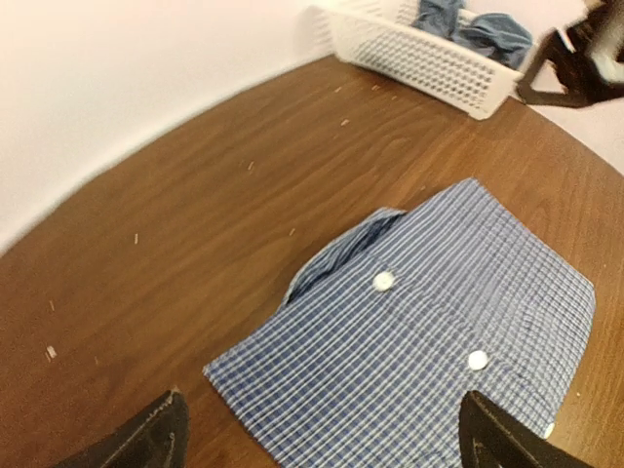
(1) gripper axis vs the soft collar @ (335, 255): inside 0.6 inches? Yes or no?
Solution: No
